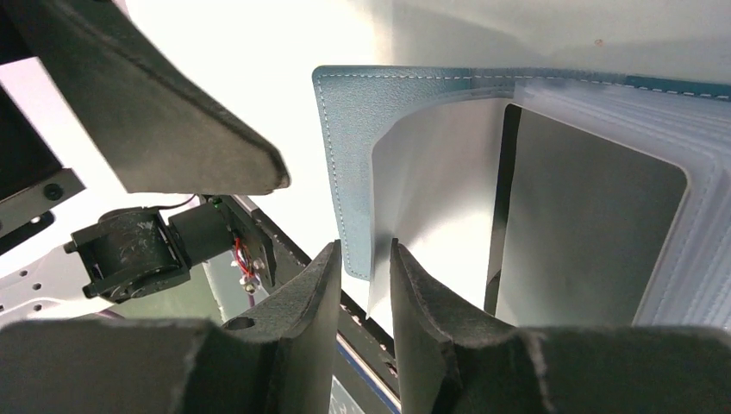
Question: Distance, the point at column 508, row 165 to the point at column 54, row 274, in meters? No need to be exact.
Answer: 0.40 meters.

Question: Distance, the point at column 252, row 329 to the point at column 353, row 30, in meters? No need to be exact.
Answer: 0.14 meters.

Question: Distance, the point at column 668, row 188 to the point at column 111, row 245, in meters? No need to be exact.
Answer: 0.42 meters.

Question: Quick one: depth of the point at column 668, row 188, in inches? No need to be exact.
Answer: 3 inches.

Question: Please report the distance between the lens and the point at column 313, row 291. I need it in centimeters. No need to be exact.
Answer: 9 centimeters.

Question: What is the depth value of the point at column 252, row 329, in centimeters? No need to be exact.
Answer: 7 centimeters.

